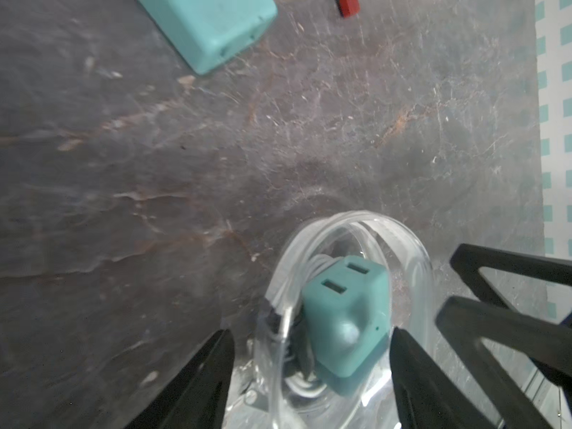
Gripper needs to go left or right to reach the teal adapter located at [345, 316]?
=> Right
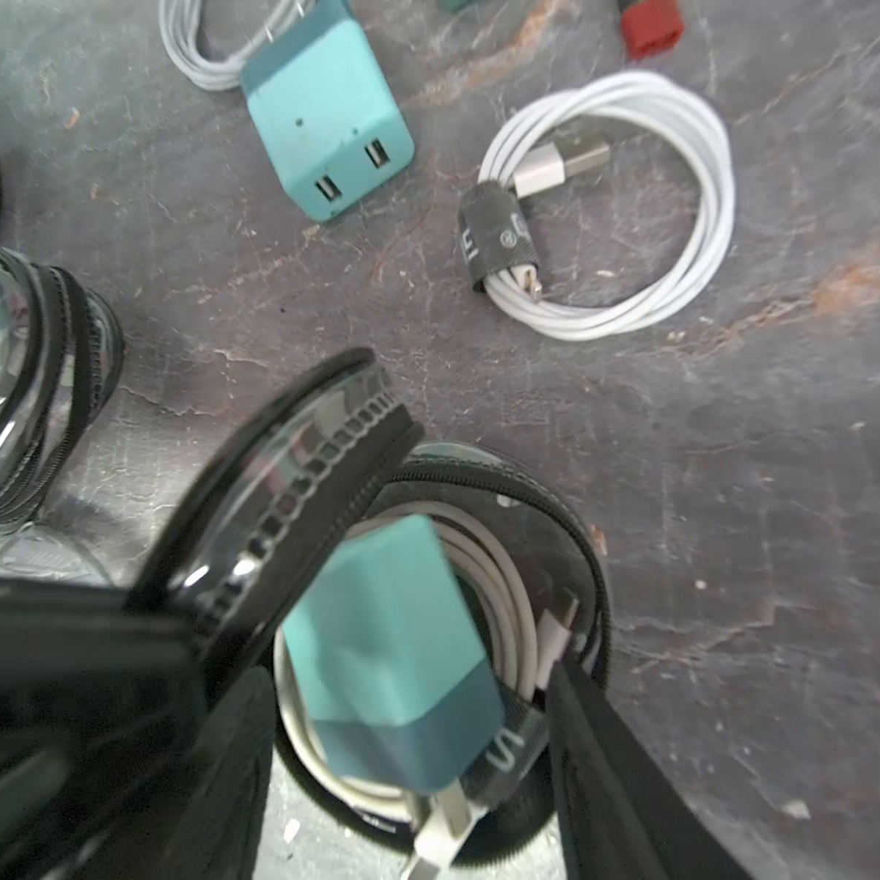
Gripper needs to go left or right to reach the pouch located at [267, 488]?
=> Left
